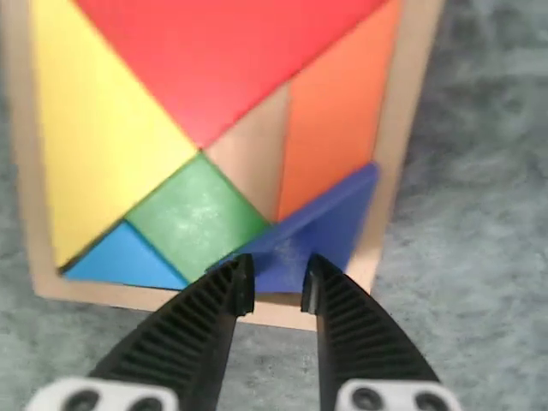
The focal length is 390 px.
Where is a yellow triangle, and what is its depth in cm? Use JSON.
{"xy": [111, 145], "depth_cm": 12.6}
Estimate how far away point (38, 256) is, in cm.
14.4
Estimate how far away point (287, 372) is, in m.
0.164
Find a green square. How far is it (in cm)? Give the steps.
Pixel: (197, 218)
Endpoints: (163, 184), (228, 254)
Apparent span = √((228 − 163)² + (254 − 184)²) = 96 px
Physical span ≈ 3.2 cm
Distance from the camera = focal length × physical span ÷ apparent span = 390 × 3.2 ÷ 96 = 13.0 cm
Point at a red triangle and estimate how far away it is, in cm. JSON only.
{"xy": [208, 57], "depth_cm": 11.2}
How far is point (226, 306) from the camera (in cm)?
10.3
